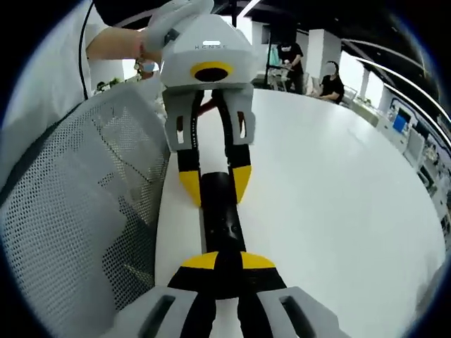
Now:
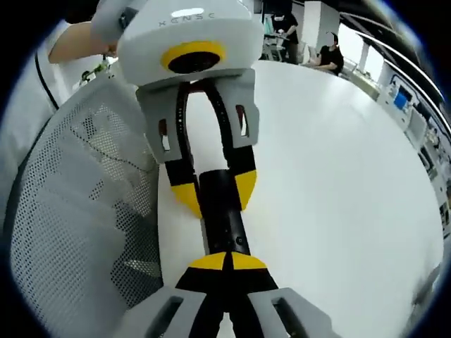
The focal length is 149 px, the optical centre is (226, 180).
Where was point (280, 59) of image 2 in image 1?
[284, 89]
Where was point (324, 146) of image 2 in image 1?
[320, 163]
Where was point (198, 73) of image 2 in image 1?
[212, 83]
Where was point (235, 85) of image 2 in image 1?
[238, 96]
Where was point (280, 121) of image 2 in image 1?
[280, 141]
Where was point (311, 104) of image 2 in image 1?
[309, 128]
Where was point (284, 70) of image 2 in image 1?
[287, 99]
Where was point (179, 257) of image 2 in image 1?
[175, 250]
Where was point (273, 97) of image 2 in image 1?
[275, 122]
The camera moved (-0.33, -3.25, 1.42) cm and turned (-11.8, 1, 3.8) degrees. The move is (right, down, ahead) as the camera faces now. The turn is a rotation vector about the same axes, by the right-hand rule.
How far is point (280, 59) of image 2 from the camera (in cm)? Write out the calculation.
Same point in image 1: (284, 89)
Lens distortion: too large to triangulate
Estimated depth ≈ 153.4 cm
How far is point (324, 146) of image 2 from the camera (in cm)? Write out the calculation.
Same point in image 1: (320, 163)
Lens distortion: too large to triangulate
Estimated depth ≈ 21.9 cm
